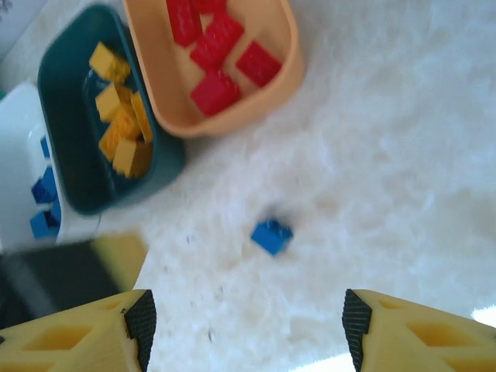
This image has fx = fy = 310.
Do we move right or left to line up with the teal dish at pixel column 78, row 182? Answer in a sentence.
It's left for the teal dish at pixel column 78, row 182.

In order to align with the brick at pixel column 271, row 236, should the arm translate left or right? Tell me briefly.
Looks like right.

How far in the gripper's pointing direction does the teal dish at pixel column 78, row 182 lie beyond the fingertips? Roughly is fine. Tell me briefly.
0.30 meters or so.

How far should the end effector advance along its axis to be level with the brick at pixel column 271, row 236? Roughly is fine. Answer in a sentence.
I'd say 0.17 meters.

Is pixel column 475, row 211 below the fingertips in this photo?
No.

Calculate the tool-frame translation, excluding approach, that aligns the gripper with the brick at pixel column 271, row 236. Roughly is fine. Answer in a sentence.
In the end effector's frame, pointing the fingers straight at the brick at pixel column 271, row 236 calls for a shift of 0.02 meters to the right and 0.09 meters down.

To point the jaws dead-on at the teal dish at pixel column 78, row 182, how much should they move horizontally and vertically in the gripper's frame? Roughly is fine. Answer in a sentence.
Shift 0.22 meters to the left and 0.09 meters down.

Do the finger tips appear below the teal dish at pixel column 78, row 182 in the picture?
Yes.

